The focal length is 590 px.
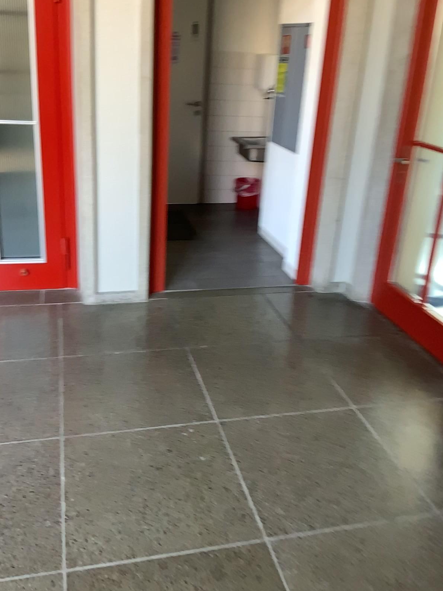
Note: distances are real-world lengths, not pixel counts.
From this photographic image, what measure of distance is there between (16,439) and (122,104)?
194 centimetres

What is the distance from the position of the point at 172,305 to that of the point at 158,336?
42cm

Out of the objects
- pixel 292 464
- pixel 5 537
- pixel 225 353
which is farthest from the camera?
pixel 225 353

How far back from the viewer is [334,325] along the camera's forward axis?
3.66 metres

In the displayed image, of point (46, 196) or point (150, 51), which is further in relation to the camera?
point (46, 196)

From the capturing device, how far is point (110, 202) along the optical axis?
3566 mm

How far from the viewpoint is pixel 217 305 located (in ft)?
12.5

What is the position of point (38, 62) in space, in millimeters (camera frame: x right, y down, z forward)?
(-1065, -1354, 3389)

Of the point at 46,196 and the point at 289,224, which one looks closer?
the point at 46,196

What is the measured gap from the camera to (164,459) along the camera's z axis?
2419mm

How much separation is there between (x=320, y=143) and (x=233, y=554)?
271 centimetres

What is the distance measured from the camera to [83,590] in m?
1.84

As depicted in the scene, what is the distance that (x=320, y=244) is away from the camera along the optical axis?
411 cm

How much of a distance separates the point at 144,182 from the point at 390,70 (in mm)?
1615

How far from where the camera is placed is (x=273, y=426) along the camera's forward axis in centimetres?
268

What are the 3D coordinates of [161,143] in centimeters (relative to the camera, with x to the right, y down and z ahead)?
(-36, -92, 355)

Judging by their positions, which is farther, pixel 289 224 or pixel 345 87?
pixel 289 224

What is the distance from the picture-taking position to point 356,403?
288 centimetres

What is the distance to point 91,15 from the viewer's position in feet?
10.2

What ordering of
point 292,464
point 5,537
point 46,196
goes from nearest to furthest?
1. point 5,537
2. point 292,464
3. point 46,196

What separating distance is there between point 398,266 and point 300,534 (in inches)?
83.4

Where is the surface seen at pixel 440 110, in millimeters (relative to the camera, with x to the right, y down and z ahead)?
(1268, -1072, 3413)

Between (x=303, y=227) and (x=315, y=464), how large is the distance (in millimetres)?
2022
